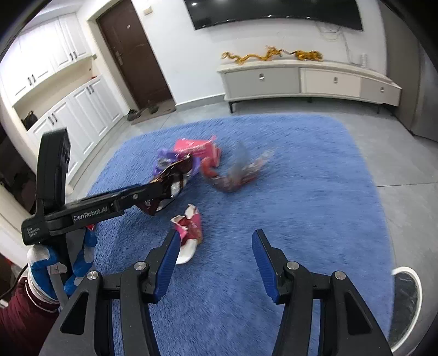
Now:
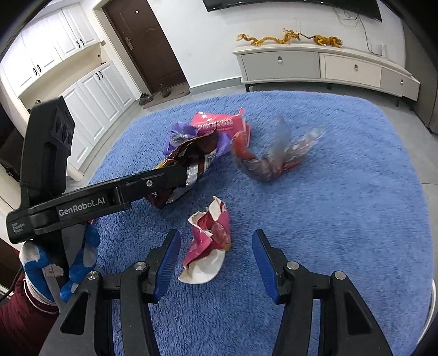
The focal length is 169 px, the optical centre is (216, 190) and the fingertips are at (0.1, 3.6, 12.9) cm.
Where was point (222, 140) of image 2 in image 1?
[196, 163]
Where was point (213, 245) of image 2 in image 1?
[187, 237]
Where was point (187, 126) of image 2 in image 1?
[170, 152]
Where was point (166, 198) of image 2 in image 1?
[156, 207]
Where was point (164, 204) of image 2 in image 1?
[155, 212]
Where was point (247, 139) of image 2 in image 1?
[216, 161]
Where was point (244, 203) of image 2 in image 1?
[213, 209]
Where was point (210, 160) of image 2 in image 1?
[188, 177]
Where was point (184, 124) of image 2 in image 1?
[167, 151]
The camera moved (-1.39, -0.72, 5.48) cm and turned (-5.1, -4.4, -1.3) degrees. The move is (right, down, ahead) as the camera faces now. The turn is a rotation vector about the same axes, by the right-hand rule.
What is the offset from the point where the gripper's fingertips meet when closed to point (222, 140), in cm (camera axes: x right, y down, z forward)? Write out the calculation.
Same point in image 1: (196, 163)
Lens distortion: too large to triangulate
Depth ≈ 15.8 cm
Right of the camera = (x - centre x) · depth / focal length = (222 - 216) · 15.8 / 169 = 0.6 cm
Down from the camera = (y - centre y) · depth / focal length = (140 - 190) · 15.8 / 169 = -4.7 cm
From the fingertips = (right, down, depth) - fingertips = (0.6, -4.7, 15.8) - (0.1, 3.6, 12.9) = (0.5, -8.3, 2.9) cm
If I closed now, would that point be between the fingertips? no
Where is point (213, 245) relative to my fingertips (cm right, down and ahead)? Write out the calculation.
Same point in image 1: (187, 237)
Lens distortion: small
Without the rotation = (187, 237) rotated by (5.1, 4.4, 1.3) degrees = (200, 220)
Parallax in y = 220 - 245 = -25 px
Pixels from centre = 220 - 190 = 30 px
Depth = (focal length · move down - pixels from centre · move ahead) / parallax = (169 · (-0.72) - 30 · 5.48) / (-25) = (-121.68 - 164.4) / (-25) = -286.08 / (-25) = 11.4 cm
Right of the camera ≈ -0.2 cm
Down from the camera ≈ 3.9 cm
From the fingertips = (right, down, depth) - fingertips = (-0.2, 3.9, 11.4) - (0.1, 3.6, 12.9) = (-0.3, 0.3, -1.5) cm
If I closed now, would that point be between the fingertips? yes
